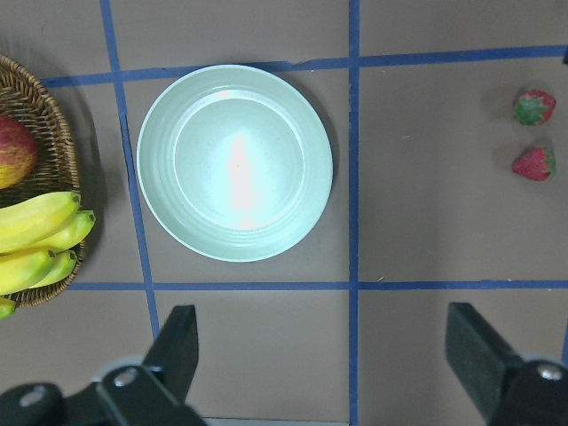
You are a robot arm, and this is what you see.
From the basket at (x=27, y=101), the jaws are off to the right as seen in the photo.
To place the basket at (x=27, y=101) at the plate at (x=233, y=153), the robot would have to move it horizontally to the right in the image.
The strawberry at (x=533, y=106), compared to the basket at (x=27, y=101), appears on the right side in the image.
